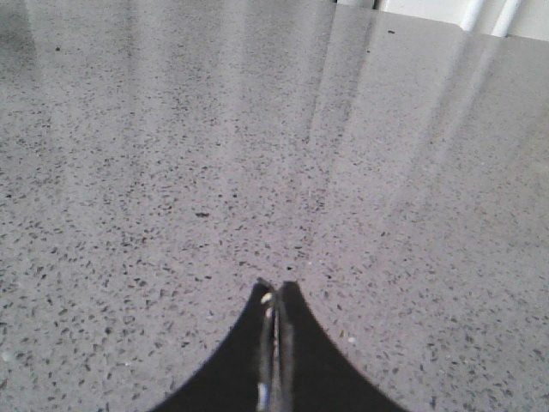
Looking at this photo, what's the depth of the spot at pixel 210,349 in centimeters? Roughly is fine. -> Roughly 15 centimeters
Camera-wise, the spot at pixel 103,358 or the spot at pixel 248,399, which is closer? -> The spot at pixel 248,399
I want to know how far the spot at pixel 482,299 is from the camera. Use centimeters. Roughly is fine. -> Roughly 19 centimeters
